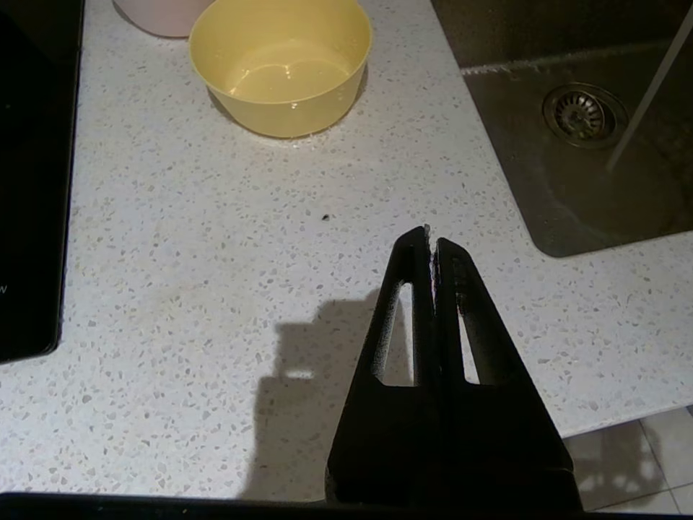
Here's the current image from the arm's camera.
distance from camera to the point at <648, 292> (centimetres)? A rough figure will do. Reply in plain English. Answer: The depth of the point at <648, 292> is 27 cm.
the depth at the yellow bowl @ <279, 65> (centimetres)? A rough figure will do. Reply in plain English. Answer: The depth of the yellow bowl @ <279, 65> is 35 cm.
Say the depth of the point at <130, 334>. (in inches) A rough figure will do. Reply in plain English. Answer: The point at <130, 334> is at a depth of 11 in.
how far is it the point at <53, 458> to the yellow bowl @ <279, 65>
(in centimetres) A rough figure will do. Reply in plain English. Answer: Measured in 3D, the distance from the point at <53, 458> to the yellow bowl @ <279, 65> is 29 cm.
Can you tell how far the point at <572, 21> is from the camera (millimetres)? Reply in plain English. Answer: The depth of the point at <572, 21> is 605 mm.
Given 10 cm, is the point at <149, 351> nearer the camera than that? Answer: no
